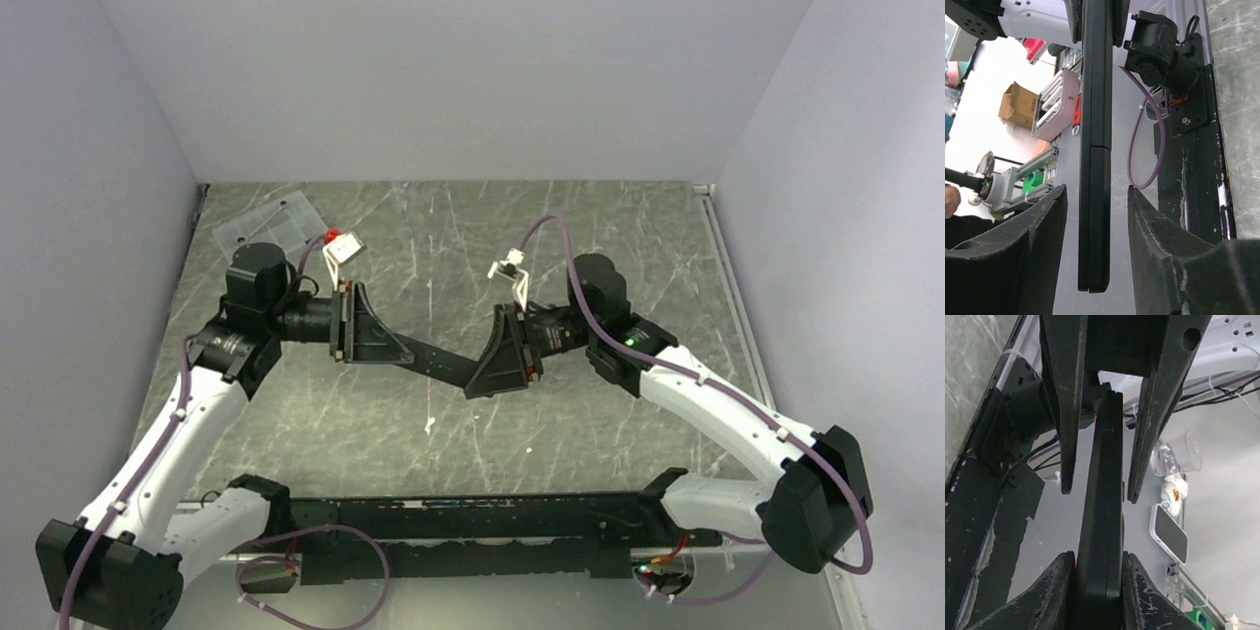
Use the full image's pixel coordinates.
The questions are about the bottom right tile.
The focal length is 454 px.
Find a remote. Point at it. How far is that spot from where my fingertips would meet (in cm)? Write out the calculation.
Where the fingertips would meet: pixel (1099, 561), depth: about 14.9 cm
Remote: pixel (1099, 547), depth: about 12.4 cm
Ahead = object depth - fingertip depth = 12.4 - 14.9 = -2.5 cm
Right of the fingertips: about 0.1 cm
Down from the fingertips: about -0.7 cm
Total distance = sqrt(ahead^2 + right^2 + down^2) = sqrt((-2.5)^2 + 0.1^2 + (-0.7)^2) = 2.6 cm
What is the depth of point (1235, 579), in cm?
181.2
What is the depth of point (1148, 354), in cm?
23.6
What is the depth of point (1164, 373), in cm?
19.9
